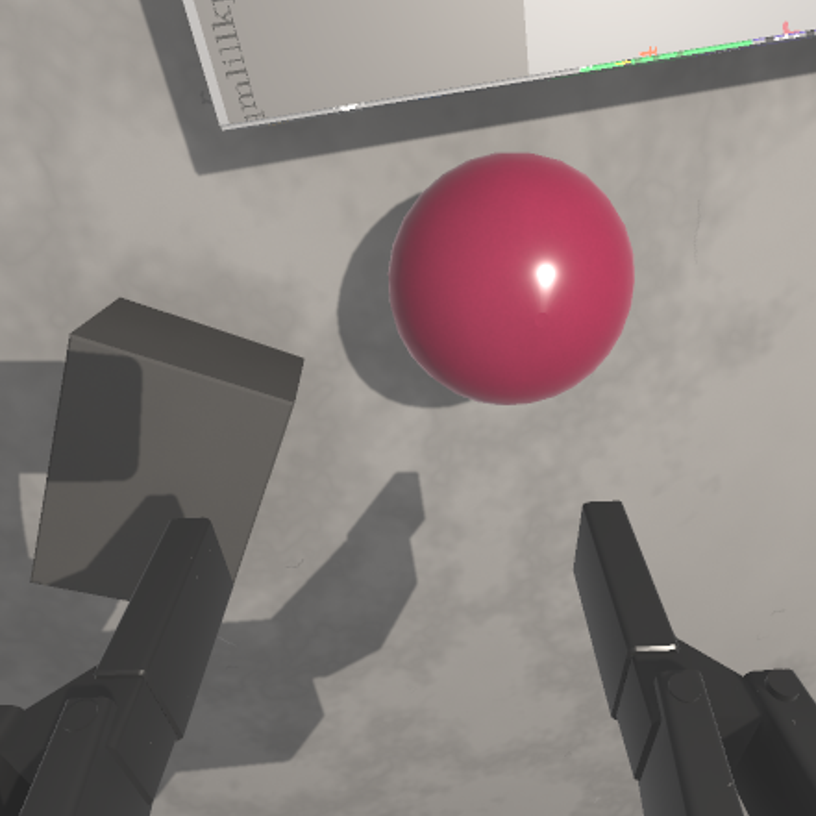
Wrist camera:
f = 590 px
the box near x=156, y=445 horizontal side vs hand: Left
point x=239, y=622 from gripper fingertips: 6 inches
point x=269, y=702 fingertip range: 7 inches
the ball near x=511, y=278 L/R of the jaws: Right
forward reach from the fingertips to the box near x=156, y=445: 2 inches
